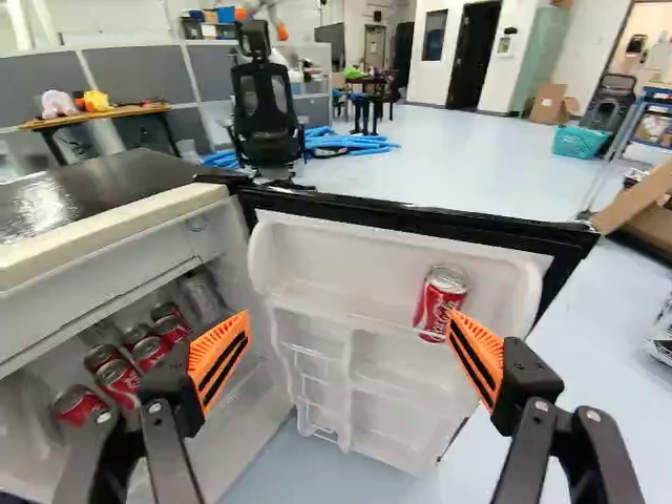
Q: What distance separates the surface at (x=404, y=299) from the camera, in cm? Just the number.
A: 36.9
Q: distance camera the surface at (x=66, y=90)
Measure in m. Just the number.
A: 1.949
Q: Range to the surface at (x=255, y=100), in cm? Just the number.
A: 162.8
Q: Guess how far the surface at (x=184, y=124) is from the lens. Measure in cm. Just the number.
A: 258.7
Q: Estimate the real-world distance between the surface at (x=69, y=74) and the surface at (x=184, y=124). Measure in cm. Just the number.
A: 88.0
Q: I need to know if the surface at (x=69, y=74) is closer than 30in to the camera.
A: No.
